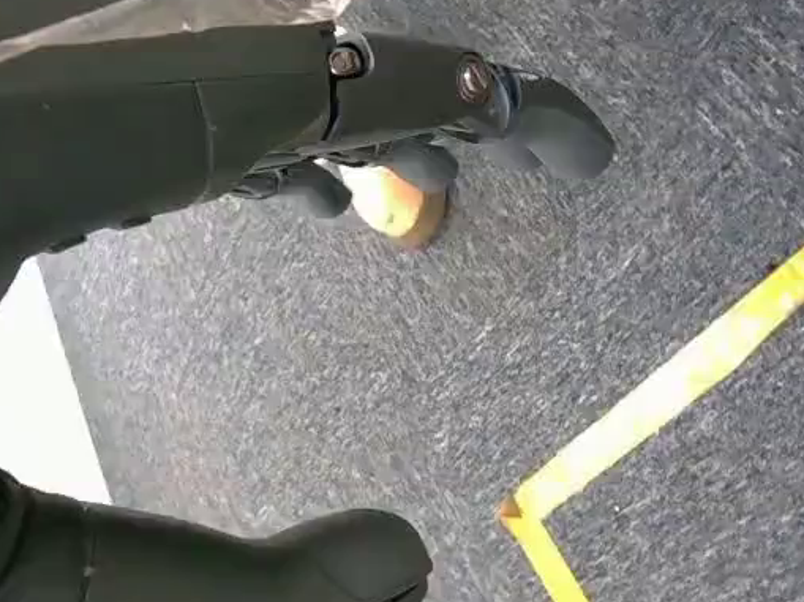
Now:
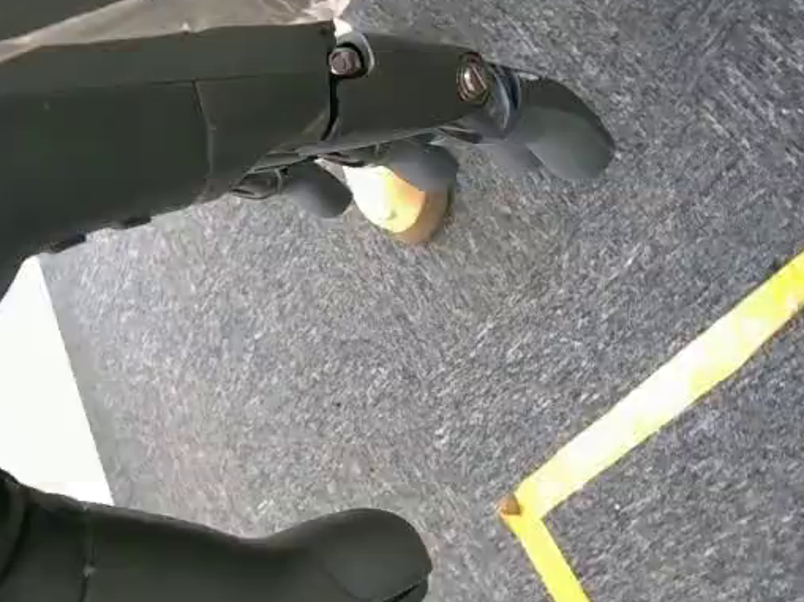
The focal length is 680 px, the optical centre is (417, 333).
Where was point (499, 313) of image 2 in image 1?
[498, 316]
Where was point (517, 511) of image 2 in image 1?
[516, 513]
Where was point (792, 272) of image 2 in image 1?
[788, 271]
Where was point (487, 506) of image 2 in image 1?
[486, 509]
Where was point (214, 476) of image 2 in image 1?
[214, 482]
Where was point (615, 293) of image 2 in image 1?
[612, 294]
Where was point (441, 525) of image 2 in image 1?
[441, 528]
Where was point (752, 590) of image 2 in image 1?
[752, 590]
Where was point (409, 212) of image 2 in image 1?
[408, 215]
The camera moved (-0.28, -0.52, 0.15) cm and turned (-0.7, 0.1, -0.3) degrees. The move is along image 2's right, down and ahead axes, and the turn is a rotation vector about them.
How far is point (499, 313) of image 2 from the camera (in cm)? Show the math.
Same point in image 1: (498, 316)
Lens distortion: small
With the camera's turn undone = (498, 316) rotated by (0.7, -0.1, 0.3) degrees = (497, 308)
Shift in y = 308 - 313 = -5 px, too small to triangulate
Depth by eye ~ 73.9 cm
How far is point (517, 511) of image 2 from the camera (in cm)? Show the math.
Same point in image 1: (516, 513)
Lens distortion: small
With the camera's turn undone = (516, 513) rotated by (0.7, -0.1, 0.3) degrees = (514, 505)
Shift in y = 505 - 511 = -6 px, too small to triangulate
Depth by eye ~ 74.1 cm
